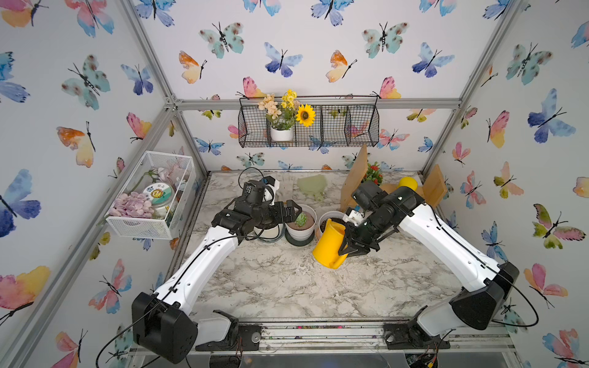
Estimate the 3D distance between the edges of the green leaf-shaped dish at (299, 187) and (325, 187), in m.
0.132
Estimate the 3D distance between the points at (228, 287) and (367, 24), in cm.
104.0
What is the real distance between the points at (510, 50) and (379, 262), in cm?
83.7
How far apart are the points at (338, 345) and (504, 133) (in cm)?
88.3
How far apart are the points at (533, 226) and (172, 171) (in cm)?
113.9
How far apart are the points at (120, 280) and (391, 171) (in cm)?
123.1
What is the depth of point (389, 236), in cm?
54.8
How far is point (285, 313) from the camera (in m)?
0.809
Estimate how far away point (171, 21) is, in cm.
75.5
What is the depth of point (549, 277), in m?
0.636
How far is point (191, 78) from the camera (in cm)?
89.1
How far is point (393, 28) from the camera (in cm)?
77.6
